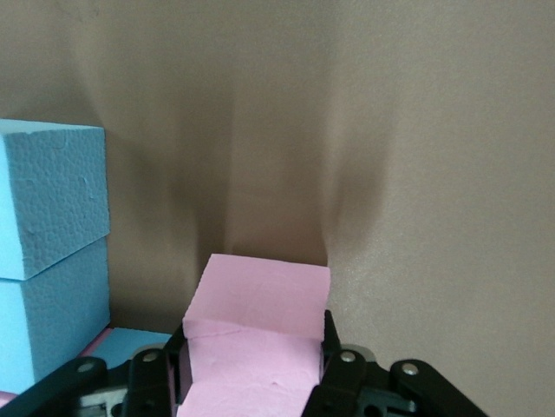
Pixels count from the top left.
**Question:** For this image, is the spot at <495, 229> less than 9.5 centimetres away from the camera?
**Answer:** No.

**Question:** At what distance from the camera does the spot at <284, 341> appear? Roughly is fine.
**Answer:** Around 0.13 metres.

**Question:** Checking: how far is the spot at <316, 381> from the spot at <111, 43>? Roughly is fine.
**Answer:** Around 0.18 metres.

